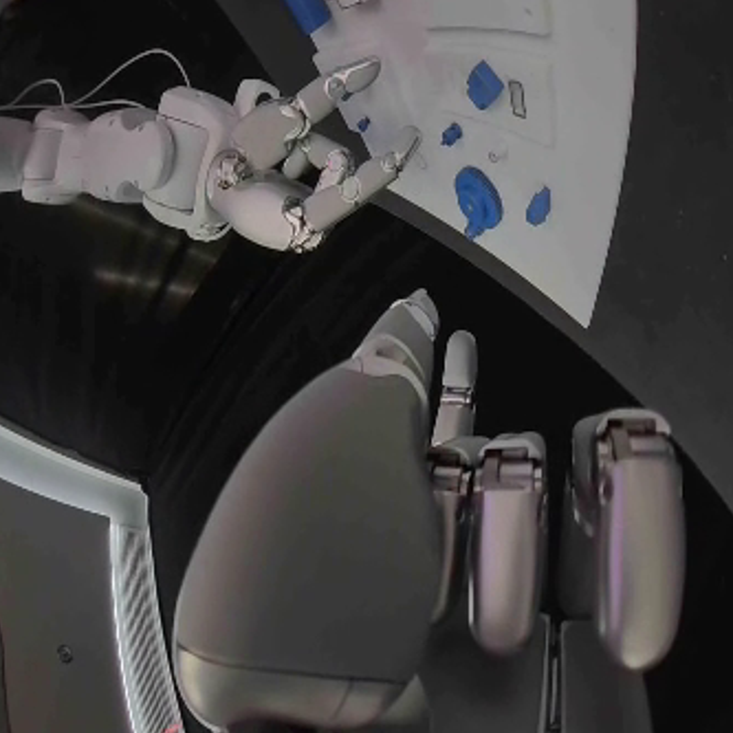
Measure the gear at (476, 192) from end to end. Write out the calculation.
Physical span ≈ 5.9 cm
Edge pixels: (470, 165), (486, 229)
Span in pixels = √((486 − 470)² + (229 − 165)²) = 66 px
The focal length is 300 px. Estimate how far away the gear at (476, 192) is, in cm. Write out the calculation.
Distance = focal length × physical span / span in pixels = 300 × 5.9 / 66 = 26.8 cm
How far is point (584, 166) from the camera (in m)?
0.152
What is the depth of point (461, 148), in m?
0.246
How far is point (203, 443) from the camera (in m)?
1.304
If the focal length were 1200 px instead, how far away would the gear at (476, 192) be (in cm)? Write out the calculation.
Distance = focal length × physical span / span in pixels = 1200 × 5.9 / 66 = 107.3 cm
